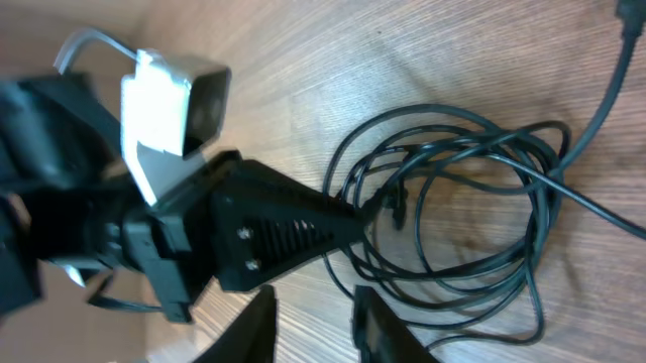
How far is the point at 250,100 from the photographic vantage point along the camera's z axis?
39.0 cm

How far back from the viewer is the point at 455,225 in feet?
0.702

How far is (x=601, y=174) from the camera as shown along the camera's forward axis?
15.9 centimetres

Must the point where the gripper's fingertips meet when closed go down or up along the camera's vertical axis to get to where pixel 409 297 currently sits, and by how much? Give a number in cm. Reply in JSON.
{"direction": "down", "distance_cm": 5.2}

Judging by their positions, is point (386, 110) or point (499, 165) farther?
point (386, 110)

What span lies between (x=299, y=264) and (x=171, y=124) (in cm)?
9.8

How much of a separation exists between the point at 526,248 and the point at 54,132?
268mm

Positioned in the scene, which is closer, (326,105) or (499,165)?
(499,165)

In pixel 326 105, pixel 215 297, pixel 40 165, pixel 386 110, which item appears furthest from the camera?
pixel 215 297

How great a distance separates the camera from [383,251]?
0.849ft

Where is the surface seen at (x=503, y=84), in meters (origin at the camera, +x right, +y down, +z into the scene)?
(0.107, -0.056, 0.189)

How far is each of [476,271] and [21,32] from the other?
0.924 m

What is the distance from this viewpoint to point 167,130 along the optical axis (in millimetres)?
146

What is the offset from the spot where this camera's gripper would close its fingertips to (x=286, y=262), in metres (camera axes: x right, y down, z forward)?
(-0.018, 0.011, 0.086)

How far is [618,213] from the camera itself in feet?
0.508

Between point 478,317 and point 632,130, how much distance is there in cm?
13.0

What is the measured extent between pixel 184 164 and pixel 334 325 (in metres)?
0.208

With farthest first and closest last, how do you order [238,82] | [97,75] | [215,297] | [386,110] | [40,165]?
[97,75] → [215,297] → [238,82] → [386,110] → [40,165]

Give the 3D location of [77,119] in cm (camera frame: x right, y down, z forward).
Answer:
(-14.0, -3.5, 18.8)

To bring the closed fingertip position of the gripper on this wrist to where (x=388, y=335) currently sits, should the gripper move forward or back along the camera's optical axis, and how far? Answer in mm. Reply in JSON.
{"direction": "back", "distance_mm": 30}

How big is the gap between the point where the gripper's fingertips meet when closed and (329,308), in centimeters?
22.9

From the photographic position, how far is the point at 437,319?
0.226 m

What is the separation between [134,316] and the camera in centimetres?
78.5

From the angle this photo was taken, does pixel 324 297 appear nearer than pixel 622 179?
No

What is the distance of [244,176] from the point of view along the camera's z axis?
0.601 ft

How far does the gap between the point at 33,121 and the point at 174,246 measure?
11.1cm

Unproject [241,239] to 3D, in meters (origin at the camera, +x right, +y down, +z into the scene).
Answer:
(-0.041, 0.031, 0.173)
